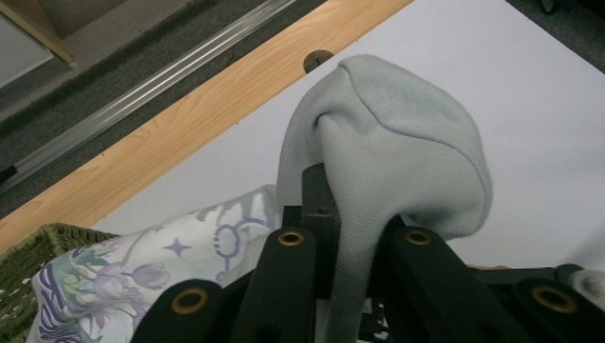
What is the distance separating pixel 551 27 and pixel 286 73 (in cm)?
121.9

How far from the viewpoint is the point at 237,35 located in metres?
1.153

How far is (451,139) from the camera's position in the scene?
9.6cm

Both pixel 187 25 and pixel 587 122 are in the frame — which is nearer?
pixel 587 122

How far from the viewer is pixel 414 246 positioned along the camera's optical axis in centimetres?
7.0

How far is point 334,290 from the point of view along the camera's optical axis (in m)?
0.084

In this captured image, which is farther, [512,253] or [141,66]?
[141,66]

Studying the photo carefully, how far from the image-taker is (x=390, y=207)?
83 mm

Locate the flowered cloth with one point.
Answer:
(143, 263)

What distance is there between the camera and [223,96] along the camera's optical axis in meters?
0.436

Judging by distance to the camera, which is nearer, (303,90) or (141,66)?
(303,90)

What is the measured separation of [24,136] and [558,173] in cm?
154.1

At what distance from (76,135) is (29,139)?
0.184 metres

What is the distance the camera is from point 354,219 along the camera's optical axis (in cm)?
8.2

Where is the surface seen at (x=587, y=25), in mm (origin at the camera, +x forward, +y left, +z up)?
(1099, -1013, 522)

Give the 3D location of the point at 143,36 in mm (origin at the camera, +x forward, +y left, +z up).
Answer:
(1218, 631, 535)

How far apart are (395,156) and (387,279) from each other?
0.035m

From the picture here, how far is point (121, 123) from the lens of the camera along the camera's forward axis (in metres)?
1.129
